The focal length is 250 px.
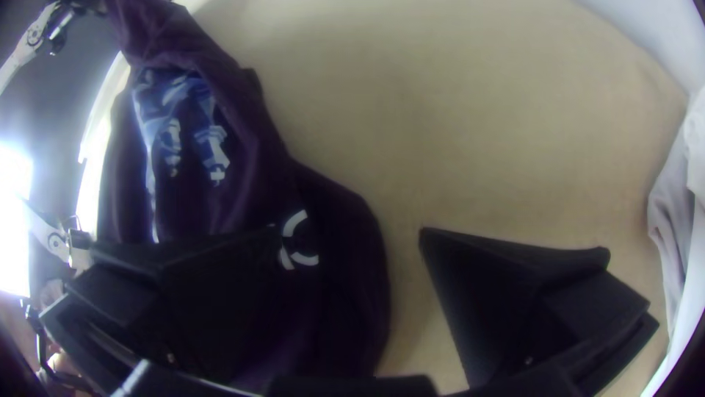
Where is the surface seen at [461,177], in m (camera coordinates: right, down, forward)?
(0.059, 0.005, 0.129)

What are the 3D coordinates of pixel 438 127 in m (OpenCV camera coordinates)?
(0.049, -0.024, 0.140)

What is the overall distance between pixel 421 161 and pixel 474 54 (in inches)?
3.33

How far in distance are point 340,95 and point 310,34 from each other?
7.5cm

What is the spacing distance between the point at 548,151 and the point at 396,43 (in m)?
0.124

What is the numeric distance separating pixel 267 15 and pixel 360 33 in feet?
0.400

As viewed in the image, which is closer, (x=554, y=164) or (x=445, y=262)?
(x=445, y=262)

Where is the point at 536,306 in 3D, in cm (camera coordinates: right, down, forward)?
(4.2, 3.1, 4.0)

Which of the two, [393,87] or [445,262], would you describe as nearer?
[445,262]

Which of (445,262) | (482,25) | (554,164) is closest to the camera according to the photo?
(445,262)

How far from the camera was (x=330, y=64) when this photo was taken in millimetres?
175

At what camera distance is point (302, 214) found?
0.135 meters

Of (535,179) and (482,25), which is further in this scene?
(482,25)

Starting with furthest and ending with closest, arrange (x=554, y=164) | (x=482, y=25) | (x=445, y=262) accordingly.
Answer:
(x=482, y=25)
(x=554, y=164)
(x=445, y=262)

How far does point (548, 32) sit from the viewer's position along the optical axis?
5.01 inches

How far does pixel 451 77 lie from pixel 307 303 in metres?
0.159

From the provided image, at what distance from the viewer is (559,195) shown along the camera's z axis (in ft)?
0.351

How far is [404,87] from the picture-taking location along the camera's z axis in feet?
0.500

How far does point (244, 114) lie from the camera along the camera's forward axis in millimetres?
146

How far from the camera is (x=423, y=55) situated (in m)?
0.154

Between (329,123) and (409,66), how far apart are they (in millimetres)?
65

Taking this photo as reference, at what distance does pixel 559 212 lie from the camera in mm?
105

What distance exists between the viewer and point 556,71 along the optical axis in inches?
4.76
